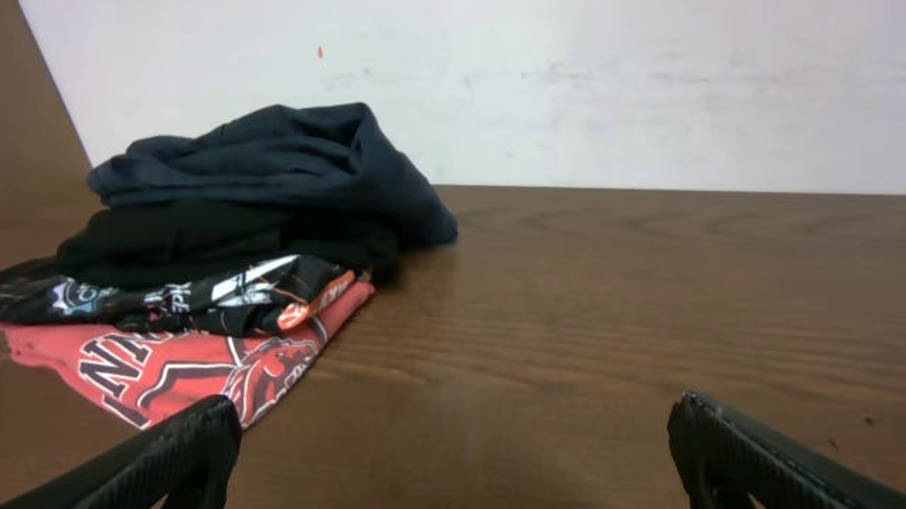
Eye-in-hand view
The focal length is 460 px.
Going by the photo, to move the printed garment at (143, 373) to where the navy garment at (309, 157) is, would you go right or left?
right

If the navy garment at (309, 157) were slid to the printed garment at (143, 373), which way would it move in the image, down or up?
down

